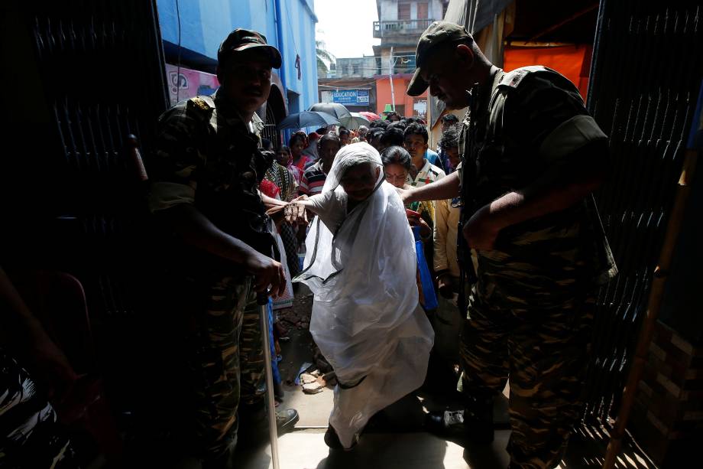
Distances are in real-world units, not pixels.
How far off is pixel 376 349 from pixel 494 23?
346cm

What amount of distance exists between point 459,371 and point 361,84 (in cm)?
3112

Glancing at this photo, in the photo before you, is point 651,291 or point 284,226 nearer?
point 651,291

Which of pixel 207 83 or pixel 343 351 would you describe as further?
pixel 207 83

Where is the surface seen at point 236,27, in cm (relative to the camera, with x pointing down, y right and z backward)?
(-348, -193, -596)

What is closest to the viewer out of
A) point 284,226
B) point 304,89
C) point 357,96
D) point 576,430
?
point 576,430

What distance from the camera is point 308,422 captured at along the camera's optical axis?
249 centimetres

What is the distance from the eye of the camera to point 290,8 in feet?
34.7

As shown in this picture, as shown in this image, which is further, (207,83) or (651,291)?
(207,83)

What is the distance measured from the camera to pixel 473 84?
67.0 inches

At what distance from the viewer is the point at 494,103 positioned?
1599mm

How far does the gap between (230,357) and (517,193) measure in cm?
159

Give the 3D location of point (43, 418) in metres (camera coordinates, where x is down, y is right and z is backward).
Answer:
(0.59, -0.98, -1.13)

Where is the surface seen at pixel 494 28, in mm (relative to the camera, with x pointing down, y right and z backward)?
(-2096, 1461, -3619)

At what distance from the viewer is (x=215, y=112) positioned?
166cm

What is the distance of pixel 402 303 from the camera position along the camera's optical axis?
2.04m

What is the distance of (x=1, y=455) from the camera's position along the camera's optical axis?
3.22ft

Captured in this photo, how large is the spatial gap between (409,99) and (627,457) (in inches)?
1095

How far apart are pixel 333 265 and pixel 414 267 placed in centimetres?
49

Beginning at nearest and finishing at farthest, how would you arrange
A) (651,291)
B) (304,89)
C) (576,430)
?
(651,291) → (576,430) → (304,89)

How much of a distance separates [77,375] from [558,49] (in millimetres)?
6762

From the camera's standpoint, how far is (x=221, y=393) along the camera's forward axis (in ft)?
6.07

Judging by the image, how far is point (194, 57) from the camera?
481 centimetres
